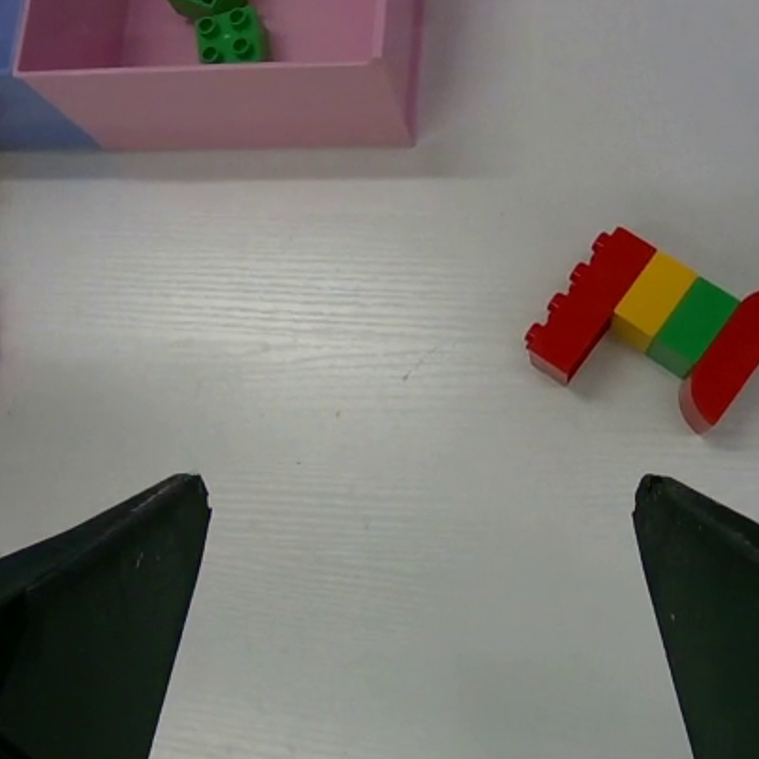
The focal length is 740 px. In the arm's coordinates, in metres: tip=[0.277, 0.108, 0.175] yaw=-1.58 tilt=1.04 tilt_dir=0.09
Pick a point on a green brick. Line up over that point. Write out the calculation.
Green brick: at (682, 339)
Where the gripper would land: (490, 507)
Offset right in the picture ≈ 0.078 m
Offset up in the picture ≈ 0.065 m
Picture right, in the arm's axes = (cos(yaw), sin(yaw)) = (cos(-1.58), sin(-1.58)) = (-0.009, -1.000)
Picture up, in the arm's axes = (-sin(yaw), cos(yaw)) = (1.000, -0.009)
Move = offset right × picture right + offset up × picture up = 0.078 × (-0.009, -1.000) + 0.065 × (1.000, -0.009) = (0.064, -0.079) m
New position = tip + move = (0.277, 0.108) + (0.064, -0.079) = (0.341, 0.029) m
Distance to move = √(0.064² + (-0.079)²) = 0.102 m
Already lined up (within 0.02 m)? 0.102 ≥ 0.02, so no
